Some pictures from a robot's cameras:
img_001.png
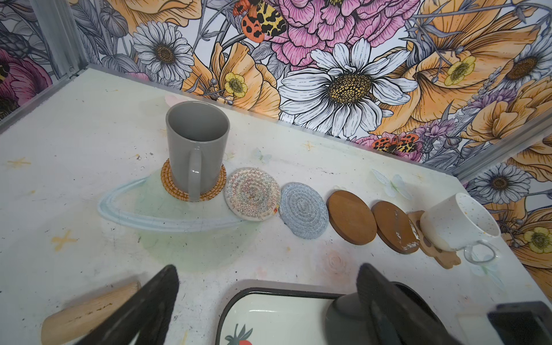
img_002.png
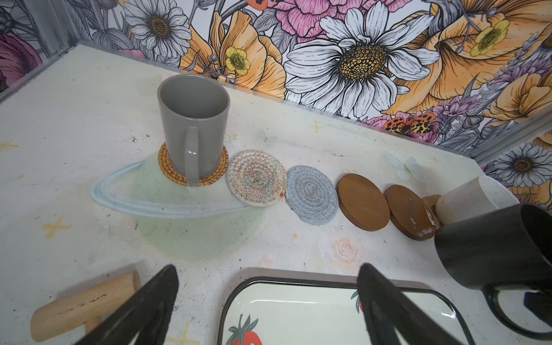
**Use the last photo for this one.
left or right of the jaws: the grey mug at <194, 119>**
left

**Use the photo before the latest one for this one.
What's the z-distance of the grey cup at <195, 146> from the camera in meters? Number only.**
0.236

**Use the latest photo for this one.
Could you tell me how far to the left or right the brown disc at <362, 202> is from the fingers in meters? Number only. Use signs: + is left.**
-0.180

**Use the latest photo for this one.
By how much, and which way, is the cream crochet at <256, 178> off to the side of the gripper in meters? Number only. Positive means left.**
+0.017

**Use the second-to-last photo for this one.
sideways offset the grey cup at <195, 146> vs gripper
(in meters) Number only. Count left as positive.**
+0.086

